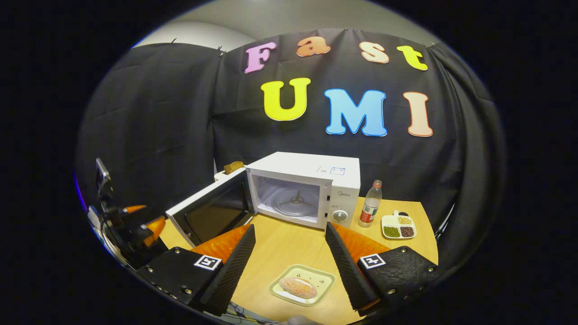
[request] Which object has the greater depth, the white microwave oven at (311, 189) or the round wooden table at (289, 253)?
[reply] white microwave oven
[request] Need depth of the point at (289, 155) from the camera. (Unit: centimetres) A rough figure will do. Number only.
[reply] 68
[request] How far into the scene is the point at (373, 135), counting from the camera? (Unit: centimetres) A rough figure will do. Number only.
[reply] 67
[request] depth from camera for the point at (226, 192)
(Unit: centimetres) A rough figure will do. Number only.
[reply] 42
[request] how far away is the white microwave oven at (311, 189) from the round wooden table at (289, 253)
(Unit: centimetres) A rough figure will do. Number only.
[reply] 35
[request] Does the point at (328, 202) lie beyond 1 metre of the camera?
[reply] Nope
